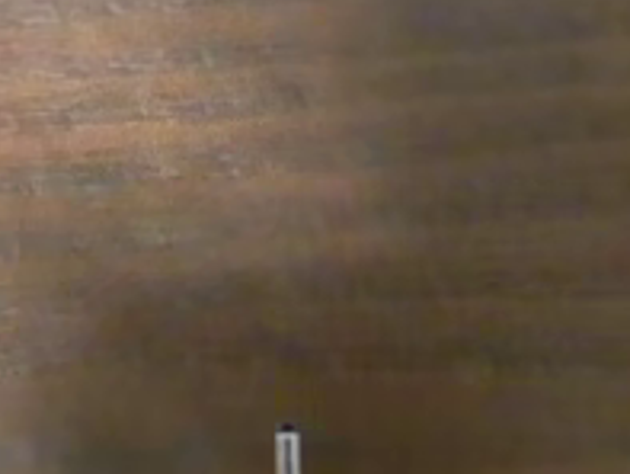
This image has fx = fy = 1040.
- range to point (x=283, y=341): 99mm
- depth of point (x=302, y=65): 105mm
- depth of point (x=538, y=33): 105mm
